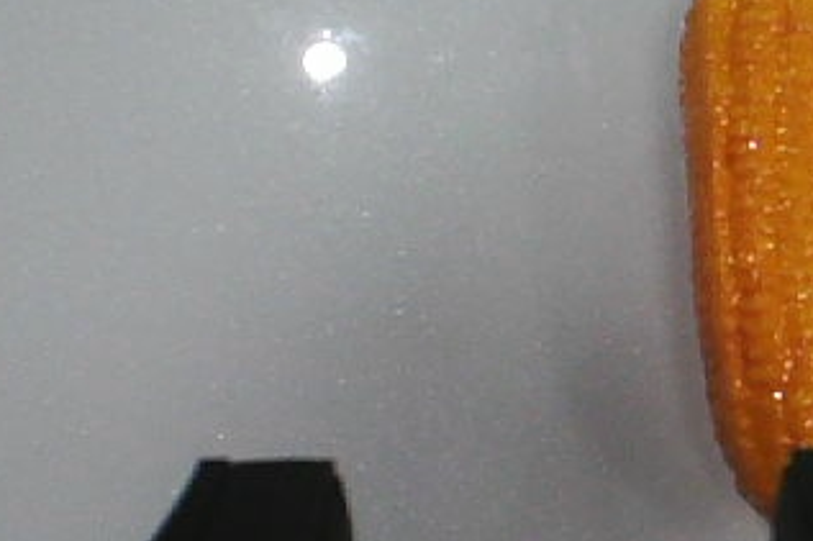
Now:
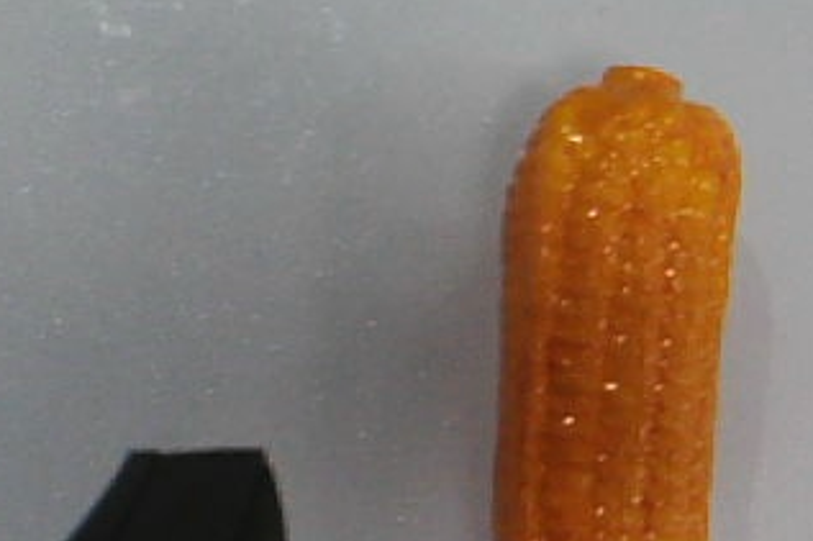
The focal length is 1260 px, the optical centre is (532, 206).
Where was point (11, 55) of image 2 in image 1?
[278, 17]
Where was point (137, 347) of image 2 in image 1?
[391, 222]
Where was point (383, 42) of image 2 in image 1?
out of view
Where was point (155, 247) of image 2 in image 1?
[399, 145]
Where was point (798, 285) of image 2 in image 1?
out of view
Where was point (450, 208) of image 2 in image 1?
[636, 90]
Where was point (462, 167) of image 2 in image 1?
[644, 58]
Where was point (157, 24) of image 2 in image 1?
out of view
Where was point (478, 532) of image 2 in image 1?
[687, 343]
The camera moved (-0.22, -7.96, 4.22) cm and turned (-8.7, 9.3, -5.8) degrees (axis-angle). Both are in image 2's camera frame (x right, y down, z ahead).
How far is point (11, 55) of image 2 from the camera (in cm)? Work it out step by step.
Same point in image 1: (278, 17)
Lens distortion: small
Corrected for the turn = (278, 17) rotated by (8.7, -9.3, 5.8) degrees = (75, -237)
Parallax in y = -237 - 55 = -292 px
Pixels from centre = -237 - 206 = -443 px
Depth = (focal length × move down - pixels from centre × move ahead) / parallax = (1260 × (-7.96) - (-443) × 4.22) / (-292) = (-10029.6 - (-1869.46)) / (-292) = -8160.14 / (-292) = 27.9 cm
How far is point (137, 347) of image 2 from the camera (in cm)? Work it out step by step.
Same point in image 1: (391, 222)
Lens distortion: small
Corrected for the turn = (391, 222) rotated by (8.7, -9.3, 5.8) degrees = (184, 1)
Parallax in y = 1 - 347 = -346 px
Pixels from centre = 1 - 206 = -205 px
Depth = (focal length × move down - pixels from centre × move ahead) / parallax = (1260 × (-7.96) - (-205) × 4.22) / (-346) = (-10029.6 - (-865.1)) / (-346) = -9164.5 / (-346) = 26.5 cm
